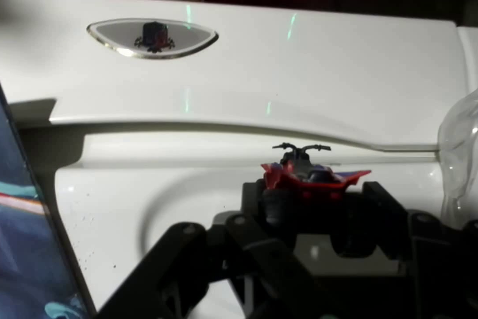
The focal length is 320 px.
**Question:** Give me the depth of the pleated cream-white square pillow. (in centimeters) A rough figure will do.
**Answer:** I can't answer that: there isn't a pleated cream-white square pillow in the photo.

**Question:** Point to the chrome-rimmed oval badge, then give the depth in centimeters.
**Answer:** (179, 40), 25 centimeters

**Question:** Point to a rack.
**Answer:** I can't find the rack in this picture.

